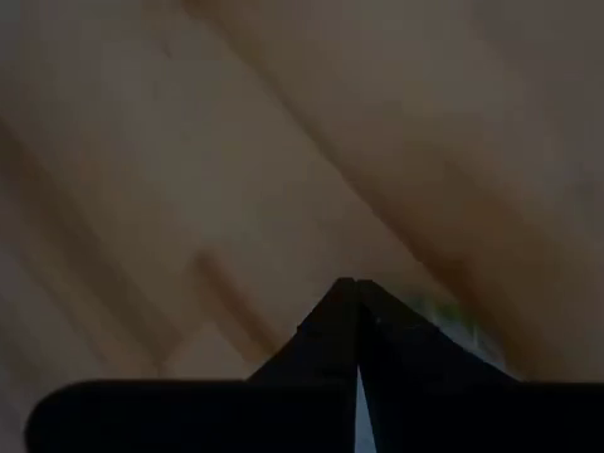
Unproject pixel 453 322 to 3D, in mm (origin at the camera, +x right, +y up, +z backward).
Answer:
(59, -37, -155)

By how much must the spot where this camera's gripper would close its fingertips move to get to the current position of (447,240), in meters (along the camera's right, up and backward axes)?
(0.038, 0.015, -0.042)

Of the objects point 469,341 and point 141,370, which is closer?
point 469,341

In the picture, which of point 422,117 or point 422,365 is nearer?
point 422,365

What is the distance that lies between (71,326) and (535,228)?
23.3 cm

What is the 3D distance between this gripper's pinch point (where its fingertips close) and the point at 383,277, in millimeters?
56

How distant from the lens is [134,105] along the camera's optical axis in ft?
0.614

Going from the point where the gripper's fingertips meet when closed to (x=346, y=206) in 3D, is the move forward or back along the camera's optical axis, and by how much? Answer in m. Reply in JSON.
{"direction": "forward", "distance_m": 0.053}

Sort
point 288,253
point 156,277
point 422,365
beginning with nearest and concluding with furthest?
point 422,365
point 288,253
point 156,277

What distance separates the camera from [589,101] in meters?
0.127

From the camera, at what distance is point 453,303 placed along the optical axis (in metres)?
0.154

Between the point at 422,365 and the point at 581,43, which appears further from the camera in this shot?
the point at 581,43

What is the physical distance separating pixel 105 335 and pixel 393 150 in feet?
0.582

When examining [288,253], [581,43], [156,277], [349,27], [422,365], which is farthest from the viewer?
[156,277]

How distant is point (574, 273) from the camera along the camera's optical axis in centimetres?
13.7

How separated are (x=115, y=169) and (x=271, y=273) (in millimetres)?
91

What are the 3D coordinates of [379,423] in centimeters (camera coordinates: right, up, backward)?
(1.6, -4.0, -8.1)

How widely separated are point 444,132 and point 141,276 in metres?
0.155

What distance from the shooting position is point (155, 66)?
0.589 ft

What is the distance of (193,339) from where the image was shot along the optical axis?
20.1 centimetres

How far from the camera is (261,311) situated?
0.605ft

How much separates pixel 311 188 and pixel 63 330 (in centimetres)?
16.8

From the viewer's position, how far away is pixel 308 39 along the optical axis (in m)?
0.154

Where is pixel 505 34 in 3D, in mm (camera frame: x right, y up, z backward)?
(68, 64, -131)

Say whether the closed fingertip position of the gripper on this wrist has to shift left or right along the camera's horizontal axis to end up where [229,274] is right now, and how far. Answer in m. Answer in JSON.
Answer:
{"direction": "left", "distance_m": 0.049}

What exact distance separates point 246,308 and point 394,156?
94mm

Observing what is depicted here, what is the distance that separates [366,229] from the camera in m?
0.160
